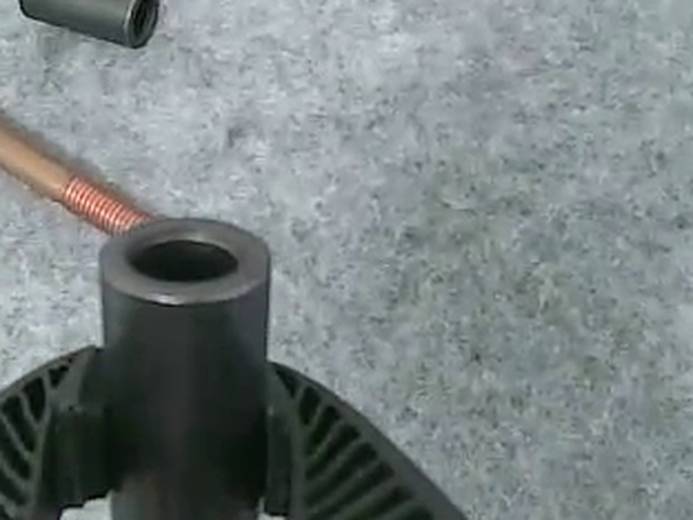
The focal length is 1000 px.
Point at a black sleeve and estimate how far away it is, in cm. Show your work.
Location: (181, 332)
Endpoints: (100, 385), (264, 389)
Size in the image = sqrt((264 - 100)**2 + (389 - 385)**2) = 164 px
True size ~ 2.0 cm
Distance from the camera = focal length * true size / size in the image = 1000 * 2.0 / 164 = 12.2 cm
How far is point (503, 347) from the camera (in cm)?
23.0
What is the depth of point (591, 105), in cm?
24.9
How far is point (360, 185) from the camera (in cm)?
25.0
